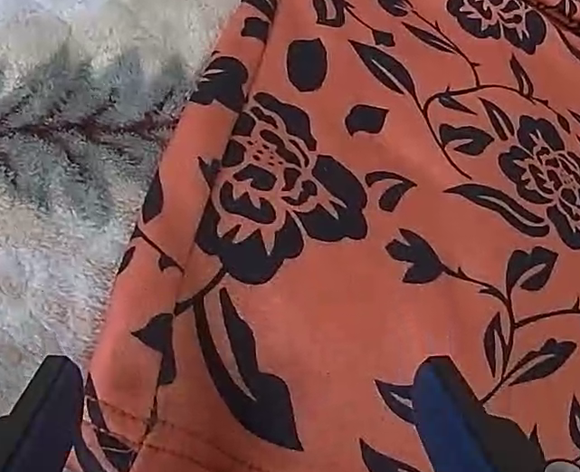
Find the depth of the point at (156, 48). Use a full sentence. -> The camera depth at the point at (156, 48) is 188 mm.
Estimate depth: the point at (83, 113). Use a full sentence. -> The point at (83, 113) lies at roughly 164 mm from the camera.
Less than 78 mm between the lens and the point at (89, 9)? -> No.
Give me the range from the camera to the point at (279, 366). Use a full sentence. -> From the viewpoint of this photo, the point at (279, 366) is 153 mm away.
